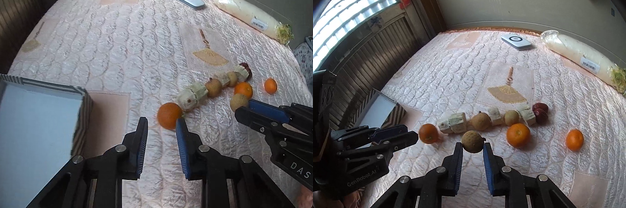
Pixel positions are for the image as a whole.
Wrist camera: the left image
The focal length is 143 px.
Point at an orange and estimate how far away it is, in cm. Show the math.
Location: (169, 115)
Edges: (162, 127), (175, 103)
Apparent span = √((175 − 162)² + (127 − 103)²) = 27 px
Actual span ≈ 3.3 cm
Depth = focal length × actual span / apparent span = 143 × 3.3 / 27 = 17.5 cm
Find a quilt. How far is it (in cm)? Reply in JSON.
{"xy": [116, 41], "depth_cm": 23.7}
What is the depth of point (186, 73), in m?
0.228
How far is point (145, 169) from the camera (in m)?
0.151
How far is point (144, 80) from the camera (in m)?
0.208
